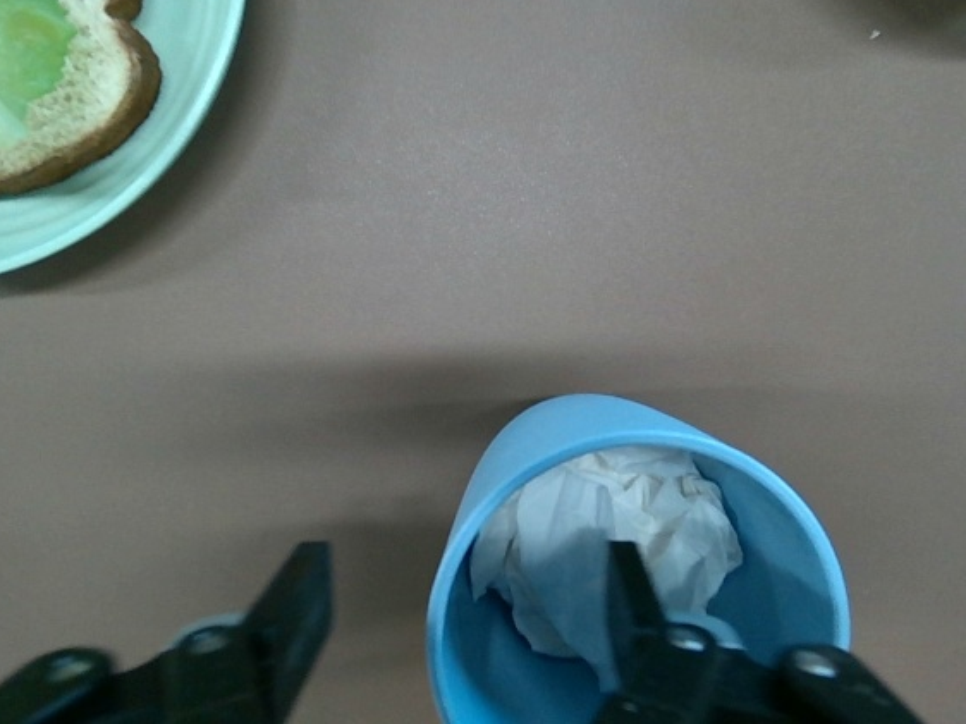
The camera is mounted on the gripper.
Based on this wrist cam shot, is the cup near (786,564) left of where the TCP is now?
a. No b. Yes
a. No
